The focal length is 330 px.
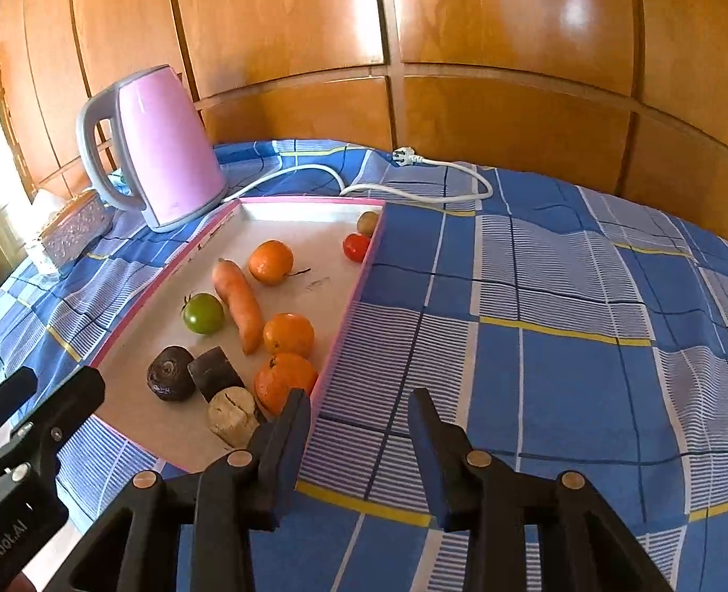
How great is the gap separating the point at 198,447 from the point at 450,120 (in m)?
0.51

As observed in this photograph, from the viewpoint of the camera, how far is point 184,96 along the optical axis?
1.122 feet

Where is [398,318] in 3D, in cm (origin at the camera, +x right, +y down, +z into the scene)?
(2.7, 1.7, 24.8)

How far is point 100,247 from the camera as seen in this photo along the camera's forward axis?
443mm

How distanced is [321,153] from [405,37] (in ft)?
0.78

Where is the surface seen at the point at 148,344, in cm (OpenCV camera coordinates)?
(-18.9, 4.1, 23.9)

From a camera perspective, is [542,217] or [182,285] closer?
[182,285]

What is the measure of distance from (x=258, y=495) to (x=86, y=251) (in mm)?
636

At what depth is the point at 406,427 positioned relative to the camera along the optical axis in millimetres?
179

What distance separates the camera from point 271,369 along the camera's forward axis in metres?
0.18

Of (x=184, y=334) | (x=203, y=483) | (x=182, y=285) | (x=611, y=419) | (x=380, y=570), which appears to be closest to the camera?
(x=203, y=483)

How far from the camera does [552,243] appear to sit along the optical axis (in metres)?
0.30

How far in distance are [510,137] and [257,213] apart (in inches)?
15.05

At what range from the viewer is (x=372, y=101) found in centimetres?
44.2

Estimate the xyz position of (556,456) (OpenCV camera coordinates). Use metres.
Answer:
(0.115, 0.094, 0.151)

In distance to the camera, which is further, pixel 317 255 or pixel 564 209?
pixel 564 209

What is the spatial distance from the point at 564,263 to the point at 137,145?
0.53 m

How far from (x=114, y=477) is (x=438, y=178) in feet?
1.54

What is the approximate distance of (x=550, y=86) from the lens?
0.34m

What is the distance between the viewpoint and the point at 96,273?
0.37 meters

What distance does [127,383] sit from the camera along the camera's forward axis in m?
0.21

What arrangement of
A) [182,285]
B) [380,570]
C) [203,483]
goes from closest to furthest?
[203,483] < [380,570] < [182,285]

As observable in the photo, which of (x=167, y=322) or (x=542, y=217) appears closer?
(x=167, y=322)
